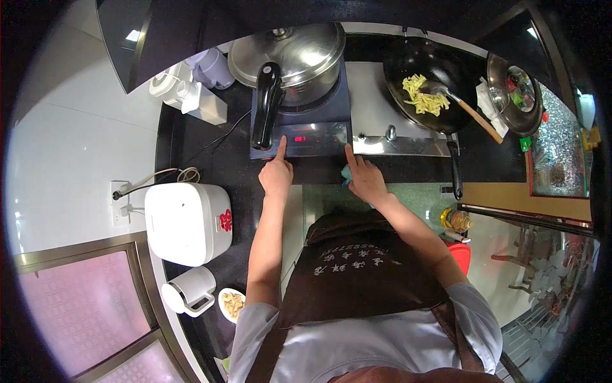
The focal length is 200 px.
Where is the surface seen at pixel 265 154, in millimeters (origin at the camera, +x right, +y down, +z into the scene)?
(-123, -107, 573)

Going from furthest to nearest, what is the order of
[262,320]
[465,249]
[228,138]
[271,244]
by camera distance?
[465,249] → [228,138] → [271,244] → [262,320]

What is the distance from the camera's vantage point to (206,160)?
76.0 cm

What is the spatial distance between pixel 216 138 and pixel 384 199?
2.275 ft

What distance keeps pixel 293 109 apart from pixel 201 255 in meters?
0.521

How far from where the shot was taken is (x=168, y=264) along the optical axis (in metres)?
0.696

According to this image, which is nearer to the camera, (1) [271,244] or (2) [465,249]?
(1) [271,244]

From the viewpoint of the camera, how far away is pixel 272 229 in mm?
429

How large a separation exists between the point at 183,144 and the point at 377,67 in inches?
36.46

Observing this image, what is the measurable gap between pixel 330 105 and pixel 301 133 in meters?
0.118

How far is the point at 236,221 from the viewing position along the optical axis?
73.1cm

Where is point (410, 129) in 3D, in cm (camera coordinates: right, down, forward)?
(38.4, -22.5, 62.3)

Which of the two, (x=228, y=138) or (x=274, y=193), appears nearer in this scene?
(x=274, y=193)

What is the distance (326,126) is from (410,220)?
335mm

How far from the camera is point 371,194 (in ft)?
1.447

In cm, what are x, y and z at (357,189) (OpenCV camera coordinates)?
(12.5, -0.1, 46.9)

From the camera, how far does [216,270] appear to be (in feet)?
2.433

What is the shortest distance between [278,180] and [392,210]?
27.3cm

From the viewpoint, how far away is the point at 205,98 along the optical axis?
2.023ft

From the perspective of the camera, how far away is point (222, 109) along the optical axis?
691 mm

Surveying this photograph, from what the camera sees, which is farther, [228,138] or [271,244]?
[228,138]

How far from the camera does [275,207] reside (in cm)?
44.0

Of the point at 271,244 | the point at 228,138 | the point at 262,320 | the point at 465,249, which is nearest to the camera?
the point at 262,320
